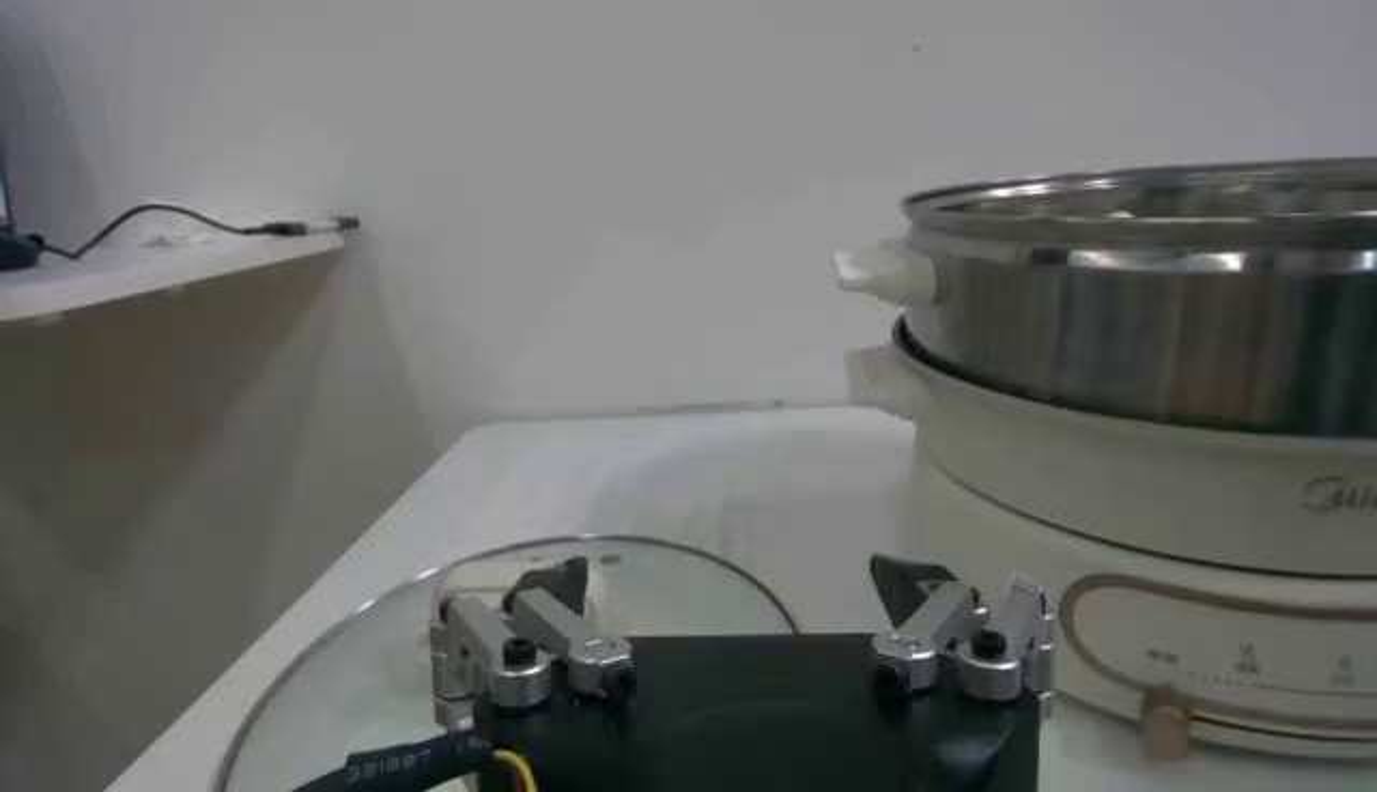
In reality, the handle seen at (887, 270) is 4.8cm wide.
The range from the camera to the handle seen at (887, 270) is 33.9cm.
